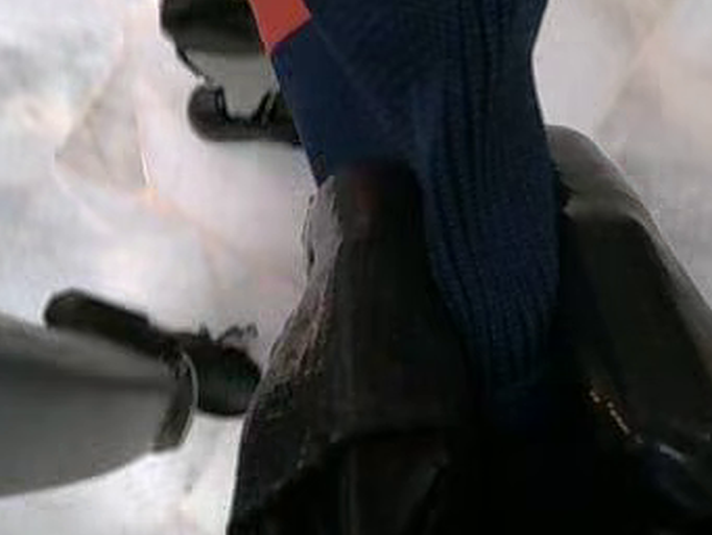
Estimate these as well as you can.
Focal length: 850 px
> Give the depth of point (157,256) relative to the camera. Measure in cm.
80.0 cm
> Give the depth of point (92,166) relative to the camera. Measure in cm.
82.8 cm
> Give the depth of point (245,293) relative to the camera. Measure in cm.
78.1 cm
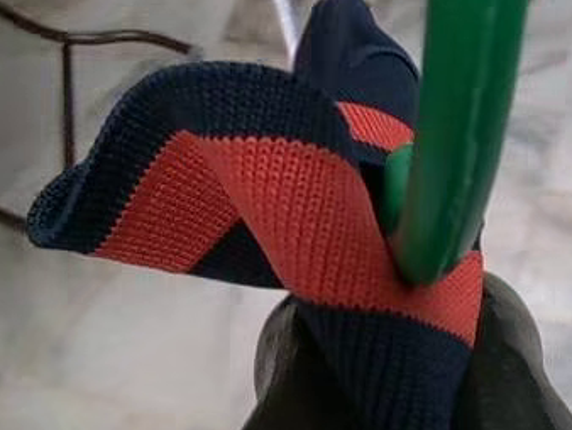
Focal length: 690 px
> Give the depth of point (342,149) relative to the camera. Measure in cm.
6.4 cm
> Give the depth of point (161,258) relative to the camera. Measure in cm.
8.0 cm
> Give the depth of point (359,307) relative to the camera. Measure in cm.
5.9 cm
